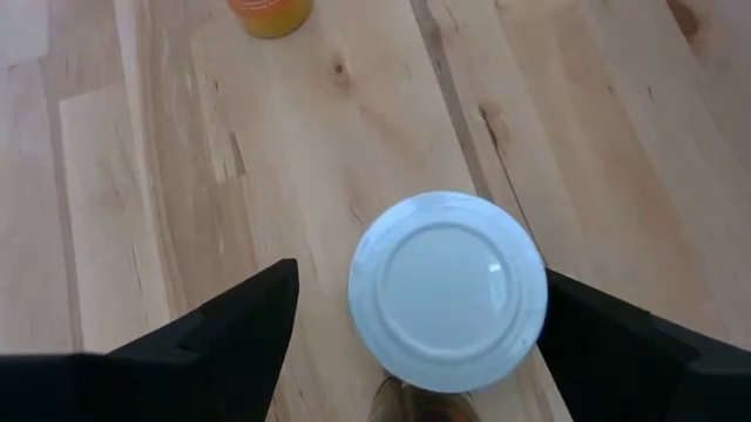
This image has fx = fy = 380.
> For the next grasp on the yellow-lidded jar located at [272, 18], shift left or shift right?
left
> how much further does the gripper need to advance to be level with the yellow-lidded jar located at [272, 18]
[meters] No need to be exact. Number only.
0.14
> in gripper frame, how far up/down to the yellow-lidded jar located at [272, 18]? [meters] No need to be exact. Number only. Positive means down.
-0.08
